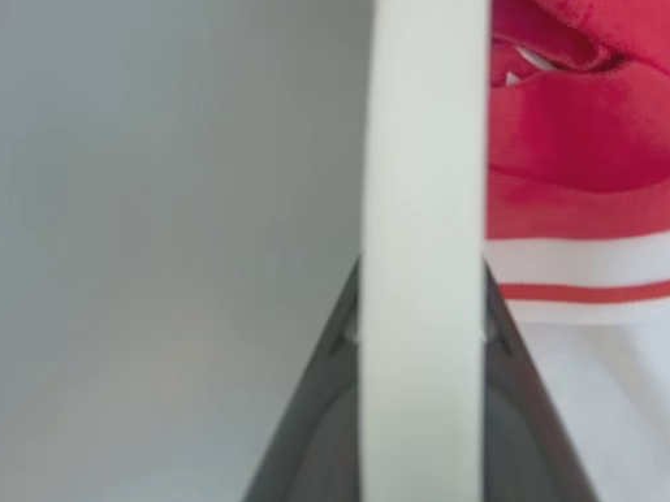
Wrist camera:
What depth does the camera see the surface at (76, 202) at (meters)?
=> 0.231
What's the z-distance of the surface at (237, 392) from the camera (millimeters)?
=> 238
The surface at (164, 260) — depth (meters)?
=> 0.234
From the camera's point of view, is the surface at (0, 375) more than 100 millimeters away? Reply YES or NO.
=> YES
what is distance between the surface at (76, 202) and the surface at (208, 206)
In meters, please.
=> 0.045
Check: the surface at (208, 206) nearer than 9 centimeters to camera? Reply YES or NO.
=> NO
